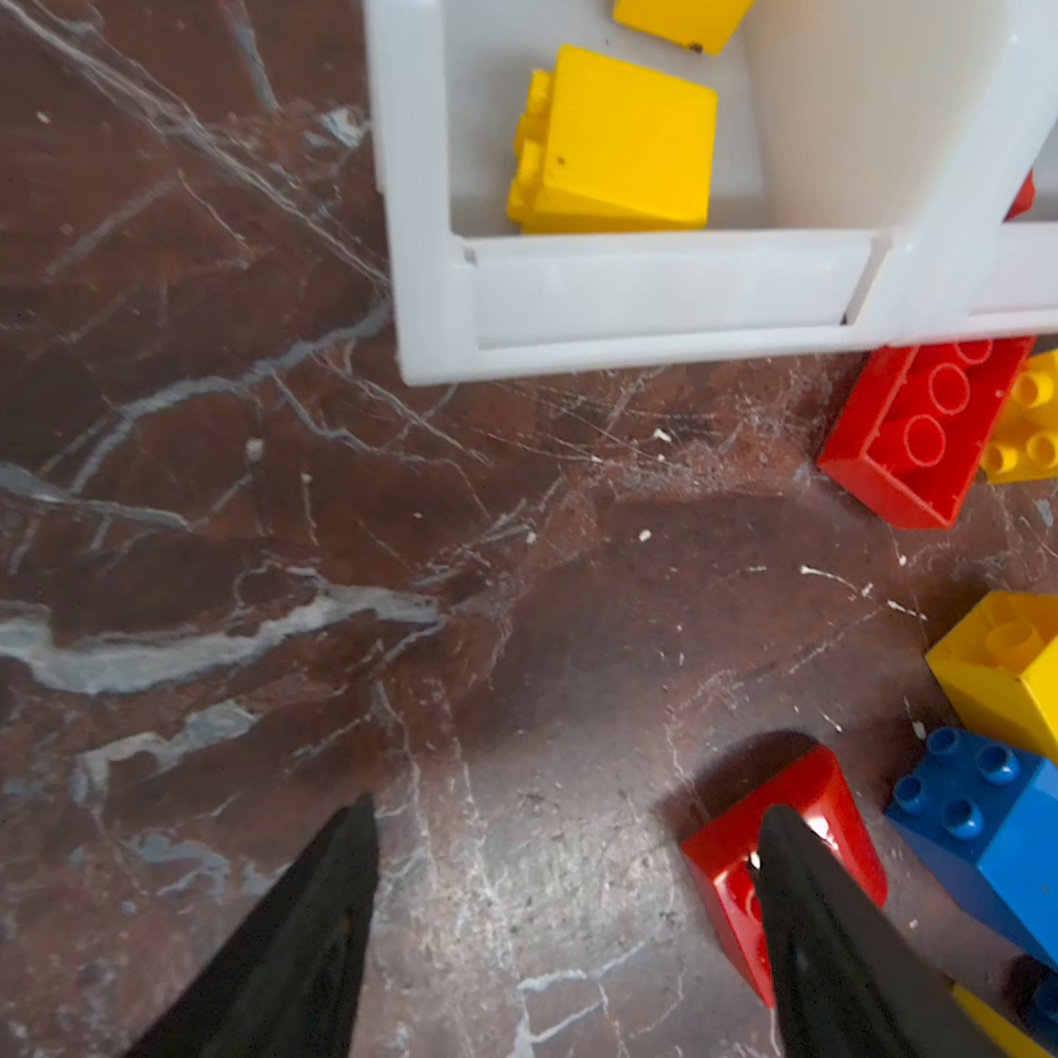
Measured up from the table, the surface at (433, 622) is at 0.000 metres.
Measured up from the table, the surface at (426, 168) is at 0.060 metres.
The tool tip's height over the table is 0.067 metres.
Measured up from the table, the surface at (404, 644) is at 0.000 metres.
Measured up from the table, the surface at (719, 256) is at 0.044 metres.
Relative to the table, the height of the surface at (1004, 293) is 0.036 metres.
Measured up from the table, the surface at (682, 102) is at 0.034 metres.
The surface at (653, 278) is 0.041 metres above the table.
